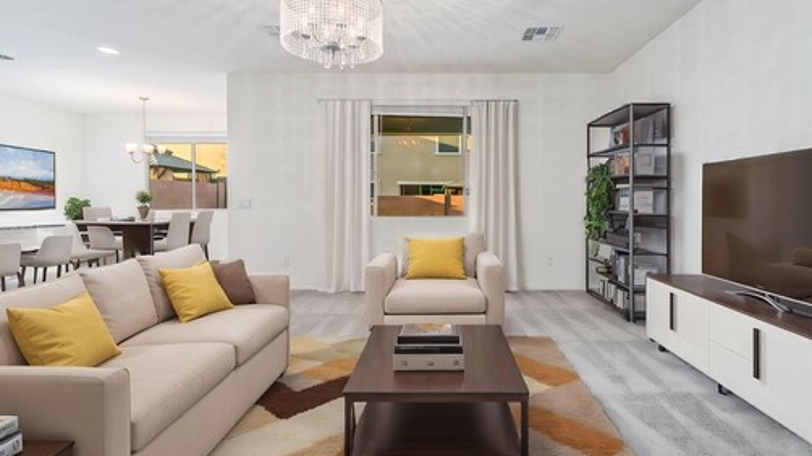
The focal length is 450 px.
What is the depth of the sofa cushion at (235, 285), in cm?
293.4
